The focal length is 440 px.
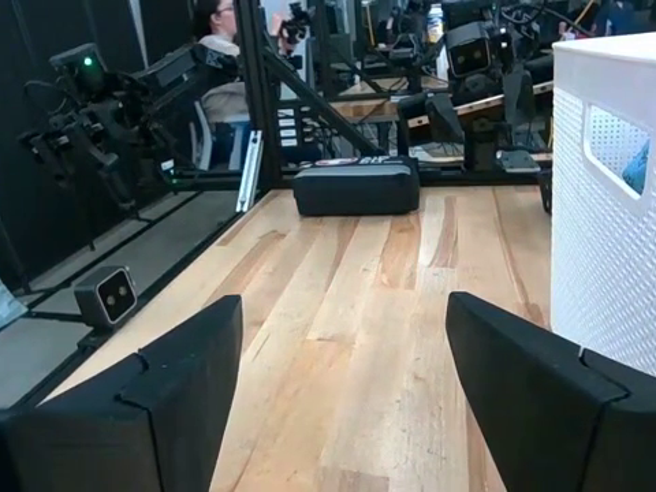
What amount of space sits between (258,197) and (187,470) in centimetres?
75.1

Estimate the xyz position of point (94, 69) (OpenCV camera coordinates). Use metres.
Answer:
(-0.397, -0.302, 0.740)

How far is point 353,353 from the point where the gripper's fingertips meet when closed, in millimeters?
297

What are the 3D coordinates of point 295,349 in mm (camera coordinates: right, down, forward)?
(-30, 95, 409)

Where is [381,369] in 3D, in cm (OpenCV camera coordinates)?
(4.5, 10.3, 37.3)

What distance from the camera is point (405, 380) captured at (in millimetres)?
359

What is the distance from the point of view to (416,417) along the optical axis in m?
0.327

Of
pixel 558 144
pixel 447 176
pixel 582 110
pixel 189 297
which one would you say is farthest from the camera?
pixel 447 176

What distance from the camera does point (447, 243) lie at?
550 millimetres

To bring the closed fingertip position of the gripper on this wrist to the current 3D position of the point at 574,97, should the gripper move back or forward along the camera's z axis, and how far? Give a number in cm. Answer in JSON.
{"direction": "forward", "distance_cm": 14.8}

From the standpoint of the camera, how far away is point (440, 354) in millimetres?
380

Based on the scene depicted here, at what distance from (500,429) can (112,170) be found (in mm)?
750

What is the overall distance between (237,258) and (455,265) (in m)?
0.275

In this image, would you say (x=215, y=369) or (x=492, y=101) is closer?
(x=215, y=369)

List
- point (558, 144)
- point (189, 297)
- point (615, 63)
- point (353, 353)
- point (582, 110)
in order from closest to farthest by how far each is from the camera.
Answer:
point (615, 63) → point (582, 110) → point (558, 144) → point (353, 353) → point (189, 297)

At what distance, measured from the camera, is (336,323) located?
0.437m

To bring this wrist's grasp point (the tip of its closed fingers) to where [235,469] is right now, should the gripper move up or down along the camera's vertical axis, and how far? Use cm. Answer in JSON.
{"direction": "down", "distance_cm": 13.6}

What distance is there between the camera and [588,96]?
229mm

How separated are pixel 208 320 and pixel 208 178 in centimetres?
85.9

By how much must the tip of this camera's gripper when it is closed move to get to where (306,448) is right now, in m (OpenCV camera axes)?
(-0.022, 0.125, 0.204)

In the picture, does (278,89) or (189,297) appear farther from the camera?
(278,89)

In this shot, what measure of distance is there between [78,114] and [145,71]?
0.195 m

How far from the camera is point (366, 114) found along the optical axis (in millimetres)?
1824

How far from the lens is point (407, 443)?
30.8 cm

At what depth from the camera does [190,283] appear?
0.535 m

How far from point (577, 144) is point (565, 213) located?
0.058 metres
